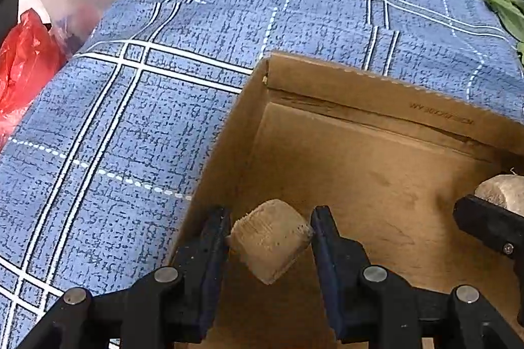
How wide is the tan chunk at (268, 239) from the gripper's point of view in centimeters? -> 2.5
Report the point-to-point distance between the tan chunk at (268, 239) and the cardboard box at (388, 152). (in centimeters) -> 10.2
Give me the depth of the cardboard box at (388, 152). (in centimeters) -> 16.8
